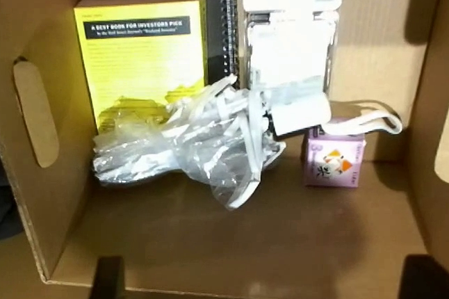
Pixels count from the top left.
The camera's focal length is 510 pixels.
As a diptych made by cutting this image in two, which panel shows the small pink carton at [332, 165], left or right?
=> Right.
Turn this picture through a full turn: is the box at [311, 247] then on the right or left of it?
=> Right.
